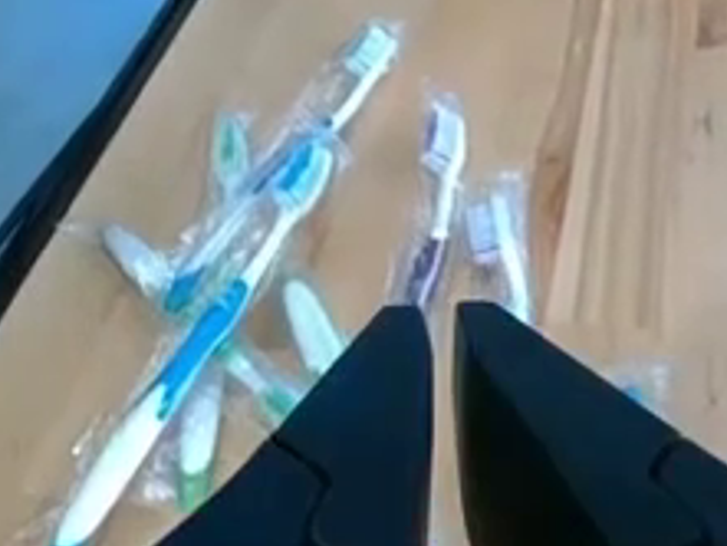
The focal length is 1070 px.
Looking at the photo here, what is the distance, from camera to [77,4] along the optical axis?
7.593ft

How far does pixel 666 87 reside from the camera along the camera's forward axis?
1.451 ft

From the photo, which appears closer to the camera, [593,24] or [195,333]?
[195,333]

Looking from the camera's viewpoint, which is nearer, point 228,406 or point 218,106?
point 228,406

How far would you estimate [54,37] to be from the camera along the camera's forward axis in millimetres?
2245

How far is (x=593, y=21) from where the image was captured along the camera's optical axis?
1.587 feet

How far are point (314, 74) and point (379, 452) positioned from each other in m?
0.449

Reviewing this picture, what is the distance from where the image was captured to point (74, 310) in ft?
1.442

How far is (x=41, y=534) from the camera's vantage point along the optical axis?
353mm

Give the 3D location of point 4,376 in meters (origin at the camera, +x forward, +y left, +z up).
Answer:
(0.424, 0.141, -0.040)

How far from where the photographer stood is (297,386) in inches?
14.59

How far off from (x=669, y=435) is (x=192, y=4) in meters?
0.545

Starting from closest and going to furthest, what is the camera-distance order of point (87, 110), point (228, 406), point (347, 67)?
point (228, 406), point (347, 67), point (87, 110)

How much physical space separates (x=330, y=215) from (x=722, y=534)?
14.93 inches

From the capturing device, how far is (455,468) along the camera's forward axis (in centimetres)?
34.0

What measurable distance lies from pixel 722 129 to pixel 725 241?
6.0 centimetres

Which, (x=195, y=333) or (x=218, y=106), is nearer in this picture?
(x=195, y=333)

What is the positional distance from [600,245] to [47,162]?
275mm

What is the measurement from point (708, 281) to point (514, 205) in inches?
3.19

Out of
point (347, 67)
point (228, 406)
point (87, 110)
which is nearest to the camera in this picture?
point (228, 406)

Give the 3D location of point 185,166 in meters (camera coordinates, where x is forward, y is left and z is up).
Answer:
(0.487, 0.081, 0.050)

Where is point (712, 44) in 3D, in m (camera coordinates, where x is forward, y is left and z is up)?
(0.453, -0.150, 0.099)

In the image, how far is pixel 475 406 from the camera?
0.091 meters
